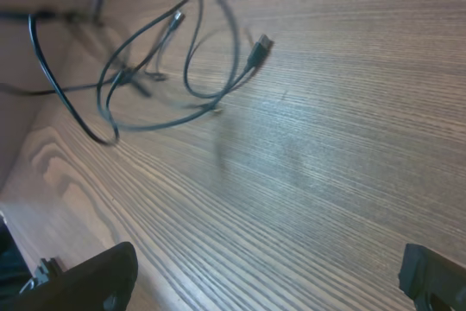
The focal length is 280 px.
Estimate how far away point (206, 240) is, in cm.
30.9
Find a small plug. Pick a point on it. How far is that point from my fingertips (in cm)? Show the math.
Where the fingertips would meet: at (272, 257), depth ≈ 9.5 cm
Small plug: at (260, 51), depth ≈ 33.9 cm
Ahead = object depth − fingertip depth = 33.9 − 9.5 = 24.4 cm
Right of the fingertips ≈ -1.6 cm
Down from the fingertips ≈ -16.0 cm
Straight-line distance = √(ahead² + right² + down²) = √(24.4² + (-1.6)² + (-16.0)²) = 29.2 cm
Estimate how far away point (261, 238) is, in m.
0.274
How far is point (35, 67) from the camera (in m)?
0.694
